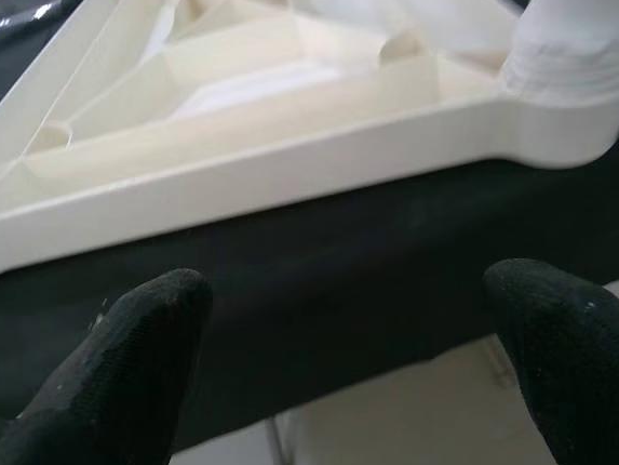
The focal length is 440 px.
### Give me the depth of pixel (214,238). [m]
The depth is 0.223 metres.

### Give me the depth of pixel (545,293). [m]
The depth is 0.078 metres.

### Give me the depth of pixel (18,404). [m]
The depth is 0.199 metres.

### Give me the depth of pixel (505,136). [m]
The depth is 0.198 metres.

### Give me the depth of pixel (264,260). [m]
The depth is 0.210 metres.

